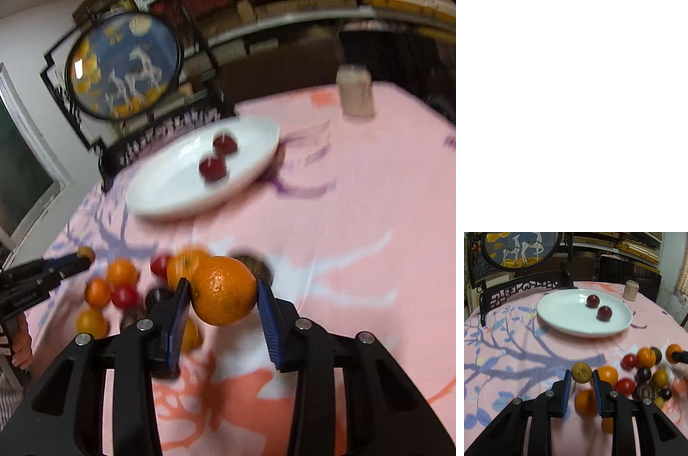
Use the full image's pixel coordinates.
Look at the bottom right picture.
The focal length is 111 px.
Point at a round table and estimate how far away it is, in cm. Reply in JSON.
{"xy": [509, 356], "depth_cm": 18.1}
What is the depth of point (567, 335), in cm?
23.5
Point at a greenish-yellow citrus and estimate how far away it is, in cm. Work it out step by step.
Location: (581, 372)
Endpoints: (573, 365), (589, 381)
Size in pixels = sqrt((589 - 573)^2 + (381 - 365)^2) = 23 px
Actual size ≈ 2.5 cm
Depth = focal length * actual size / size in pixels = 111 * 2.5 / 23 = 12.1 cm
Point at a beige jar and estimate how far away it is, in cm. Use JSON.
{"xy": [630, 290], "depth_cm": 41.4}
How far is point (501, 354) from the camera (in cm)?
18.2
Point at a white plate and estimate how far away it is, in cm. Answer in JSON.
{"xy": [563, 315], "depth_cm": 28.5}
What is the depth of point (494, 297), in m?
0.275
